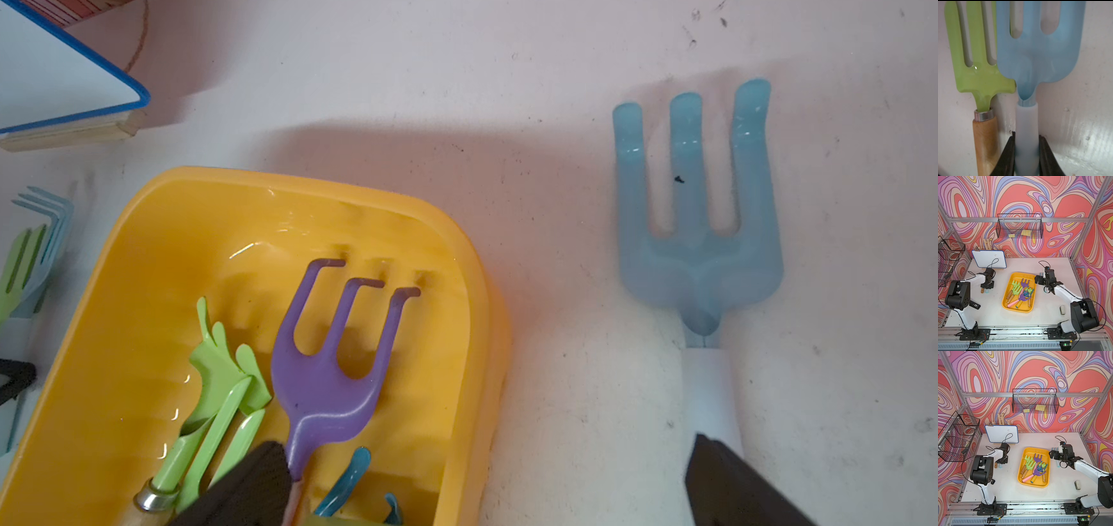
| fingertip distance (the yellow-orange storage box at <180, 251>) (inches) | 11 |
